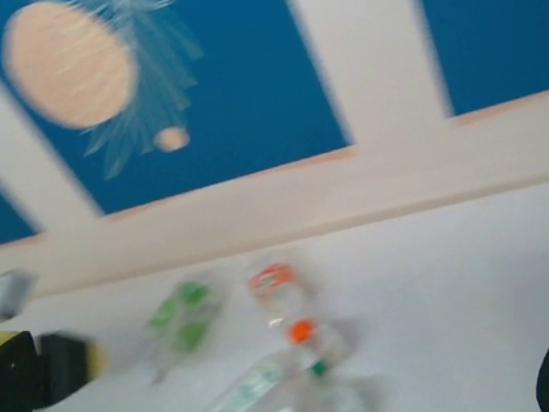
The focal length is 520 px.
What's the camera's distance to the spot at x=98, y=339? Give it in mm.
791 millimeters
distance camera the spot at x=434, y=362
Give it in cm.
52.5 centimeters
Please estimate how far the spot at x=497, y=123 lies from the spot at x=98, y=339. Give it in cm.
63.9 centimeters
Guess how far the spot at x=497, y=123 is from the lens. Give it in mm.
607 millimeters
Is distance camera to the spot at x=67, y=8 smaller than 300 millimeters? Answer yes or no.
No
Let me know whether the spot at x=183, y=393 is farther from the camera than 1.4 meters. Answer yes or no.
No
